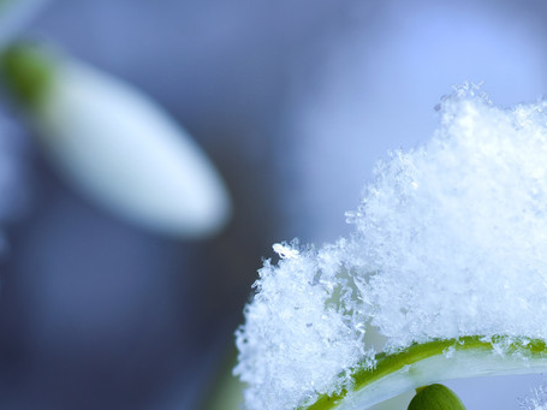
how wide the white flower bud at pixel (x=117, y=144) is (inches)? 0.4
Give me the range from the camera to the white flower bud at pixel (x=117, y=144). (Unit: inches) 5.2
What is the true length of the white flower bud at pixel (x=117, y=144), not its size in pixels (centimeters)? 2.3
